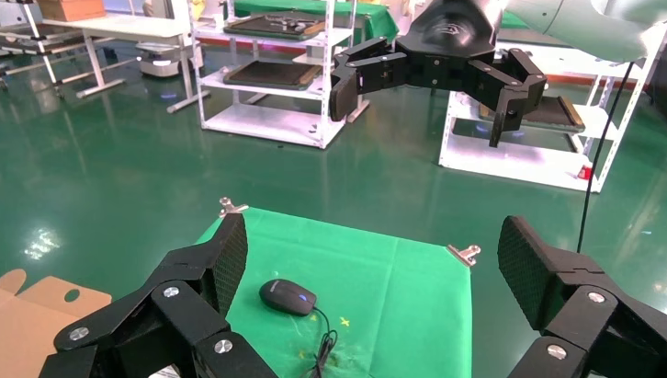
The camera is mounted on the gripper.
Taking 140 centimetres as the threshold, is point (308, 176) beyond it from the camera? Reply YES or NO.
YES
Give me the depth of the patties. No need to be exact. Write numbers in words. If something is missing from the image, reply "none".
none
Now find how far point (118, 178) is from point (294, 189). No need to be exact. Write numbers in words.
one hundred seven centimetres
